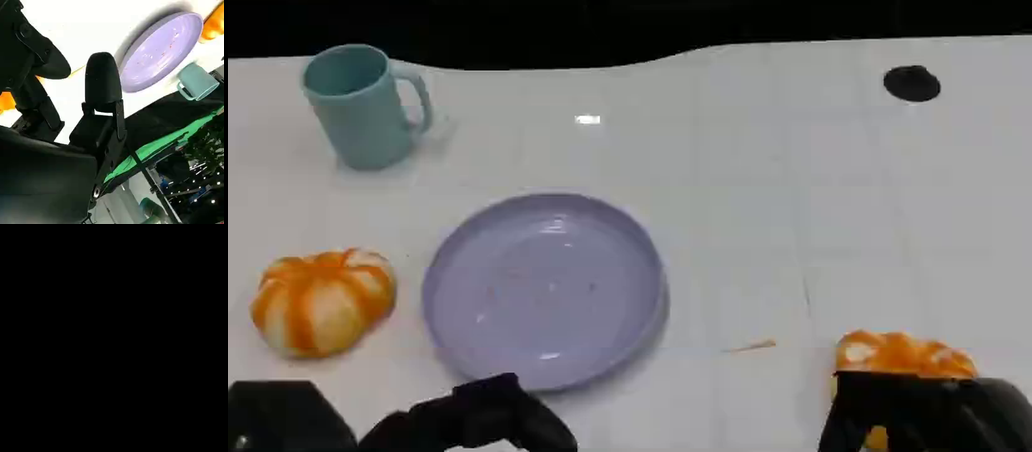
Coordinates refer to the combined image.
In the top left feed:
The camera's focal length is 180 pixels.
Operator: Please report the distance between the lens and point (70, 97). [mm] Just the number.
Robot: 349
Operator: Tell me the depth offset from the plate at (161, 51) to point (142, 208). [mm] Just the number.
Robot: 873
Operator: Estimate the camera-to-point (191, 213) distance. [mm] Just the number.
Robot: 5504
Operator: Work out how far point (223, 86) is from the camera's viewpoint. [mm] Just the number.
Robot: 1046
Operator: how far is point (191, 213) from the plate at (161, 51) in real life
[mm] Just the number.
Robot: 6410
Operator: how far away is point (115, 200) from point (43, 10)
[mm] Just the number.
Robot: 1829
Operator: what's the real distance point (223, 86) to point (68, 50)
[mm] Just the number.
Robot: 1046
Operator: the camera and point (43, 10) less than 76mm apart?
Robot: no
